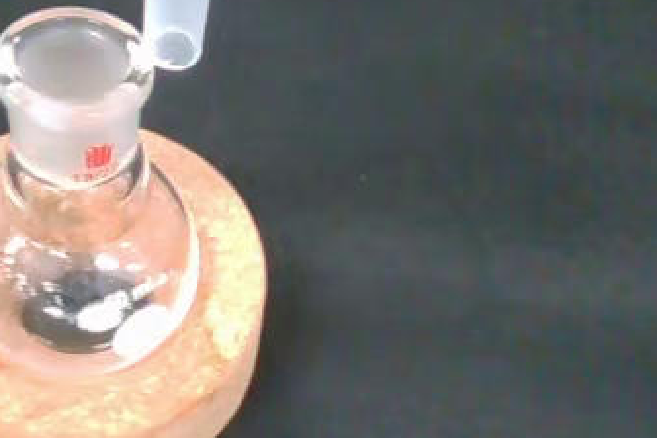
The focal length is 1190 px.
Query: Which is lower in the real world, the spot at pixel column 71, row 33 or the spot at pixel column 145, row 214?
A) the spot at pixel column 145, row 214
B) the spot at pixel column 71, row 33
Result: A
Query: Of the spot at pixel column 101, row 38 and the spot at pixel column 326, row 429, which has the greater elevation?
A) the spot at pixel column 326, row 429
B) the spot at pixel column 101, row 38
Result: B
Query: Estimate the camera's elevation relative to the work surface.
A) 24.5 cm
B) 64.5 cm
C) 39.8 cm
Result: A
